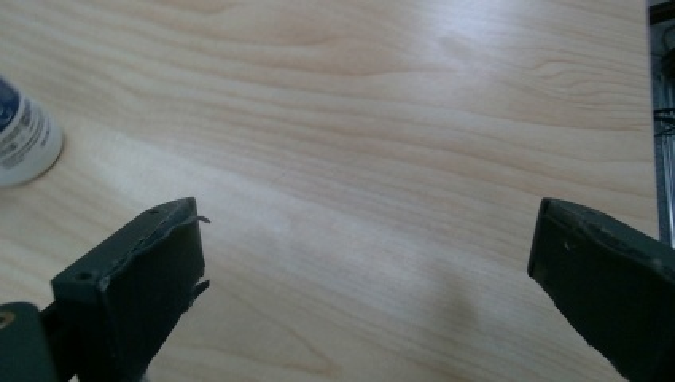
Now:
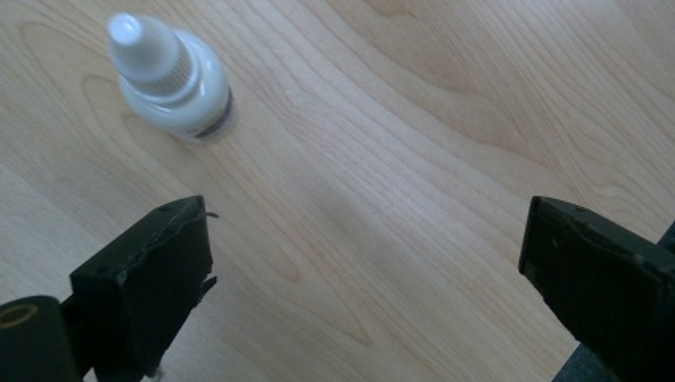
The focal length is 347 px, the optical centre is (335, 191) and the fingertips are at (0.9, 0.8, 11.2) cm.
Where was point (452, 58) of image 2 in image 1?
[298, 20]
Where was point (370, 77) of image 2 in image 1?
[214, 61]
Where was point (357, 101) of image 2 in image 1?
[207, 85]
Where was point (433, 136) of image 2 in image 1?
[309, 86]
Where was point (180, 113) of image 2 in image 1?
out of view
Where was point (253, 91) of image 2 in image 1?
[84, 114]
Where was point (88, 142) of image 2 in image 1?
out of view
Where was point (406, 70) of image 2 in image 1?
[253, 44]
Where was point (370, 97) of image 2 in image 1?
[221, 78]
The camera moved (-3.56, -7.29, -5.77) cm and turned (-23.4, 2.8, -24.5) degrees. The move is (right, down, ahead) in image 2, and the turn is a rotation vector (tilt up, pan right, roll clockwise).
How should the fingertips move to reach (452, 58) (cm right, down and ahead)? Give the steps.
Same point in image 1: (298, 20)
Lens distortion: small
Corrected for the turn = (298, 20) rotated by (23.4, -2.8, 24.5) degrees = (405, -217)
Disparity in y = -217 − 58 = -275 px
Pixels from centre = -217 − 191 = -408 px
Depth = (focal length × move down − pixels from centre × move ahead) ÷ disparity = (347 × (-7.29) − (-408) × (-5.77)) ÷ (-275) = (-2529.63 − 2354.16) ÷ (-275) = -4883.79 ÷ (-275) = 17.8 cm
Right of the camera = (x − centre x) × depth ÷ focal length = (452 − 335) × 17.8 ÷ 347 = 6.0 cm
Down from the camera = (y − centre y) × depth ÷ focal length = (58 − 191) × 17.8 ÷ 347 = -6.8 cm
From the fingertips = (right, down, depth) − fingertips = (6.0, -6.8, 17.8) − (0.9, 0.8, 11.2) = (5.1, -7.6, 6.6) cm
Would the fingertips close on that exact spot? no
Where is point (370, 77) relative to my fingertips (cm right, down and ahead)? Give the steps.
Same point in image 1: (214, 61)
Lens distortion: small
Corrected for the turn = (214, 61) rotated by (23.4, -2.8, 24.5) degrees = (276, -209)
Disparity in y = -209 − 77 = -286 px
Pixels from centre = -209 − 191 = -400 px
Depth = (focal length × move down − pixels from centre × move ahead) ÷ disparity = (347 × (-7.29) − (-400) × (-5.77)) ÷ (-286) = (-2529.63 − 2308) ÷ (-286) = -4837.63 ÷ (-286) = 16.9 cm
Right of the camera = (x − centre x) × depth ÷ focal length = (370 − 335) × 16.9 ÷ 347 = 1.7 cm
Down from the camera = (y − centre y) × depth ÷ focal length = (77 − 191) × 16.9 ÷ 347 = -5.6 cm
From the fingertips = (right, down, depth) − fingertips = (1.7, -5.6, 16.9) − (0.9, 0.8, 11.2) = (0.8, -6.4, 5.7) cm
Would the fingertips close on that exact spot? no
